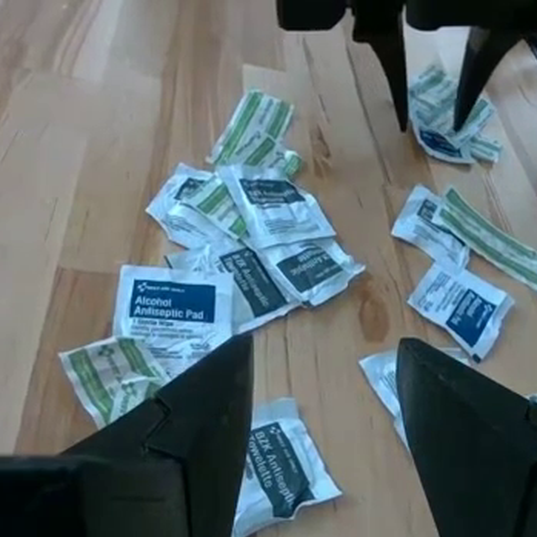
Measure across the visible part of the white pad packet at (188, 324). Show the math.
Physical size ≈ 5.1 cm
Opposite edges: (114, 317), (232, 329)
Size in the image = sqrt((232 - 114)^2 + (329 - 317)^2) = 119 px
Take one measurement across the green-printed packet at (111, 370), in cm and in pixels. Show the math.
Physical size ≈ 3.1 cm
Opposite edges: (77, 393), (146, 348)
Size in the image = sqrt((146 - 77)^2 + (393 - 348)^2) = 82 px
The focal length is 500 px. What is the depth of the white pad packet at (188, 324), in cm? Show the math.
Depth = focal length * physical size / size in the image = 500 * 5.1 / 119 = 21.4 cm
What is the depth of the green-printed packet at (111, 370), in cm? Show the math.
Depth = focal length * physical size / size in the image = 500 * 3.1 / 82 = 18.9 cm
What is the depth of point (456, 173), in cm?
35.4
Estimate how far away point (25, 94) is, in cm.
27.6
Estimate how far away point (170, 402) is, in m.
0.07
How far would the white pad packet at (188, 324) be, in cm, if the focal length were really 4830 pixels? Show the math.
Depth = focal length * physical size / size in the image = 4830 * 5.1 / 119 = 207.0 cm
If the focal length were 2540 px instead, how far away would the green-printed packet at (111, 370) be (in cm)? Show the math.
Depth = focal length * physical size / size in the image = 2540 * 3.1 / 82 = 96.0 cm
